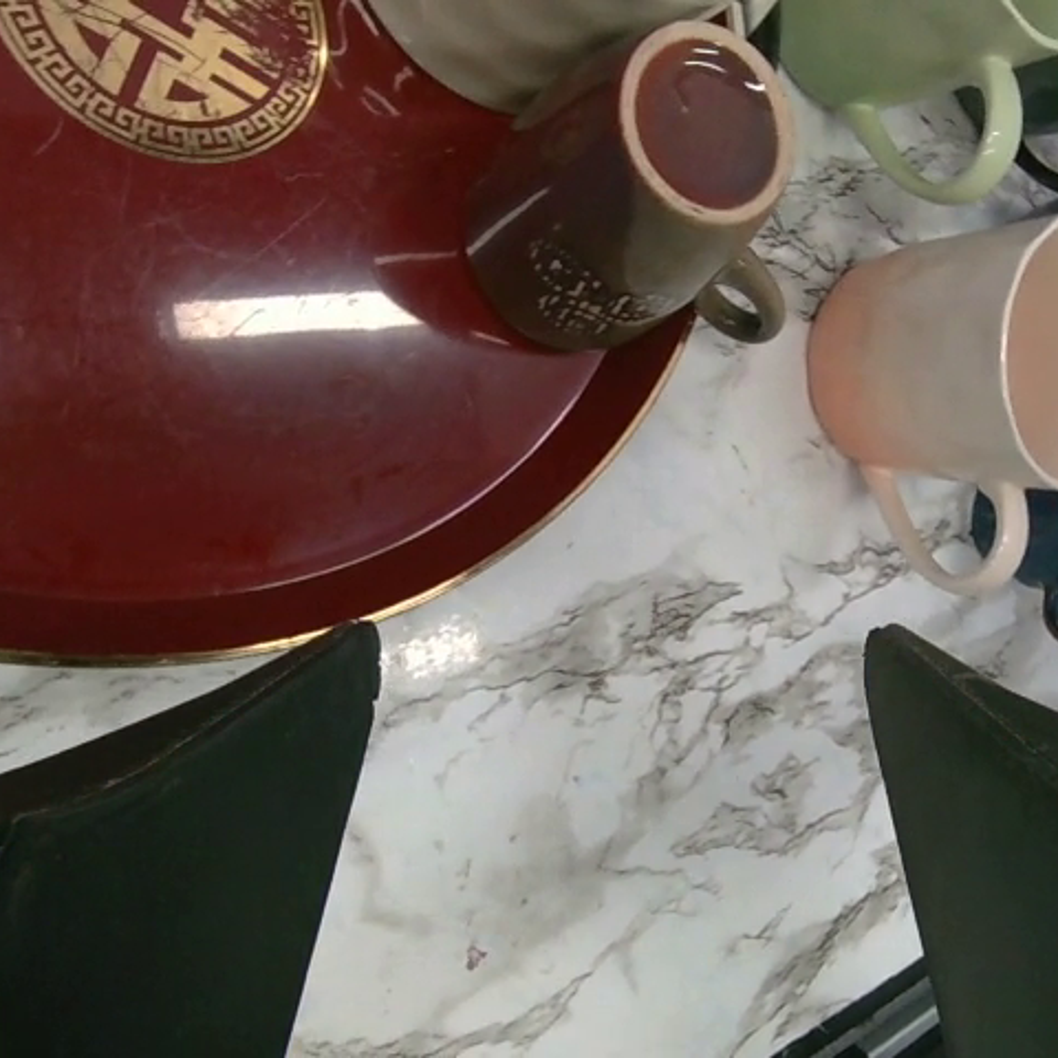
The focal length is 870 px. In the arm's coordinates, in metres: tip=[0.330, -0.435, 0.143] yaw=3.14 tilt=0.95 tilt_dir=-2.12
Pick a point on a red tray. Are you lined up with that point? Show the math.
Red tray: at (245, 419)
Where the gripper would land, going straight down: (414, 580)
Offset right in the image: about -0.036 m
Offset up in the image: about 0.042 m
Image right, in the arm's axes = (cos(yaw), sin(yaw)) = (cos(3.14), sin(3.14)) = (-1.000, 0.002)
Image up, in the arm's axes = (-sin(yaw), cos(yaw)) = (-0.002, -1.000)
Move = offset right * image right + offset up * image up = -0.036 * (-1.000, 0.002) + 0.042 * (-0.002, -1.000) = (0.036, -0.042) m
Target = tip + move = (0.330, -0.435) + (0.036, -0.042) = (0.366, -0.477) m
Distance to move = sqrt(0.036^2 + (-0.042)^2) = 0.055 m
Lined up (within 0.02 m)? 0.055 >= 0.02, so no
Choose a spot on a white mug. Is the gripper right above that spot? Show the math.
White mug: at (497, 54)
Where the gripper would land, going straight down: (414, 580)
Offset right in the image: about 0.020 m
Offset up in the image: about 0.132 m
Image right, in the arm's axes = (cos(yaw), sin(yaw)) = (cos(3.14), sin(3.14)) = (-1.000, 0.002)
Image up, in the arm's axes = (-sin(yaw), cos(yaw)) = (-0.002, -1.000)
Move = offset right * image right + offset up * image up = 0.020 * (-1.000, 0.002) + 0.132 * (-0.002, -1.000) = (-0.020, -0.132) m
Target = tip + move = (0.330, -0.435) + (-0.020, -0.132) = (0.310, -0.567) m
Distance to move = sqrt((-0.020)^2 + (-0.132)^2) = 0.134 m
Lined up (within 0.02 m)? 0.134 >= 0.02, so no
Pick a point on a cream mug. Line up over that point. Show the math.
Cream mug: at (981, 358)
Where the gripper would land, going straight down: (414, 580)
Offset right in the image: about 0.154 m
Offset up in the image: about 0.061 m
Image right, in the arm's axes = (cos(yaw), sin(yaw)) = (cos(3.14), sin(3.14)) = (-1.000, 0.002)
Image up, in the arm's axes = (-sin(yaw), cos(yaw)) = (-0.002, -1.000)
Move = offset right * image right + offset up * image up = 0.154 * (-1.000, 0.002) + 0.061 * (-0.002, -1.000) = (-0.154, -0.061) m
Target = tip + move = (0.330, -0.435) + (-0.154, -0.061) = (0.176, -0.496) m
Distance to move = sqrt((-0.154)^2 + (-0.061)^2) = 0.166 m
Lined up already (within 0.02 m)? 0.166 >= 0.02, so no
